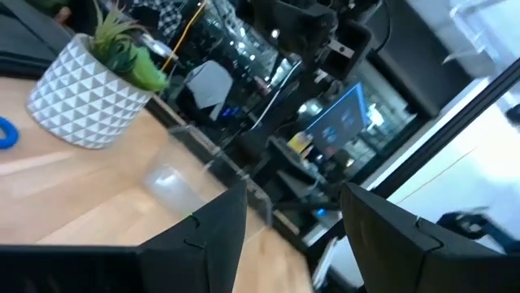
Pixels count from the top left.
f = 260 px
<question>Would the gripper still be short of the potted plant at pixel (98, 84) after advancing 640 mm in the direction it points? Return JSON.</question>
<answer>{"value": false}</answer>
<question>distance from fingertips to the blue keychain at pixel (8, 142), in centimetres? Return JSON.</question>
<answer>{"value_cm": 35.6}</answer>
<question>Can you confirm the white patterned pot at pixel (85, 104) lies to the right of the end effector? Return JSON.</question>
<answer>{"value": false}</answer>
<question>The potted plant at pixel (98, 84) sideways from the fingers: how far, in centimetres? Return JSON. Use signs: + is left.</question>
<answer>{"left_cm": 23.6}</answer>
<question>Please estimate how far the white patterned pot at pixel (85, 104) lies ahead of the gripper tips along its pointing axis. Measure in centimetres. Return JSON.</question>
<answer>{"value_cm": 26.7}</answer>
